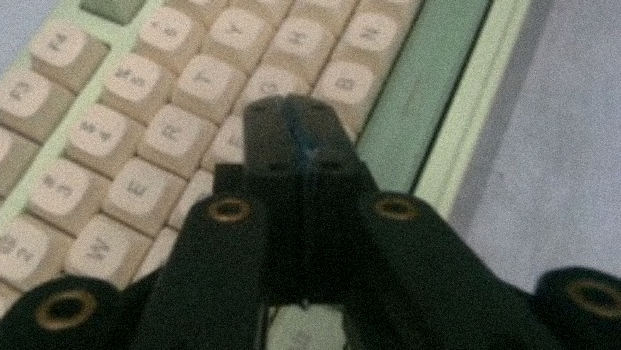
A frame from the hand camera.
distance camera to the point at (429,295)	2.5 inches.
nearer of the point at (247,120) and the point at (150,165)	The point at (247,120).
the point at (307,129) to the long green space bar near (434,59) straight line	2.3 inches.
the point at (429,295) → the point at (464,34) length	4.0 inches.
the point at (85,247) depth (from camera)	4.7 inches.
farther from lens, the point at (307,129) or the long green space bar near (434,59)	The long green space bar near (434,59).
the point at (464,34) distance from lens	5.6 inches.
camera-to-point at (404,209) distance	3.2 inches.
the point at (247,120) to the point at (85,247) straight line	2.2 inches.
